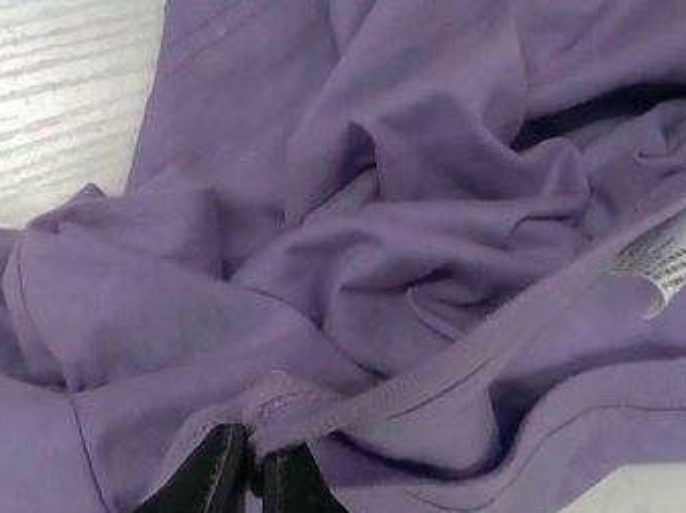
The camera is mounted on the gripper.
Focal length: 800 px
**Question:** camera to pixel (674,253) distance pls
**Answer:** 0.200 m

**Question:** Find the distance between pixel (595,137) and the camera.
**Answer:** 0.254 m

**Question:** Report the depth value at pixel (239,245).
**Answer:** 0.243 m

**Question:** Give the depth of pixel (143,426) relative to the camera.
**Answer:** 0.199 m

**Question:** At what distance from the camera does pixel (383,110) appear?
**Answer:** 0.229 m

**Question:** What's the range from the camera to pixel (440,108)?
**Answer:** 0.226 m

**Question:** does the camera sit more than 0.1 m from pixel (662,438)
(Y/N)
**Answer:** Y

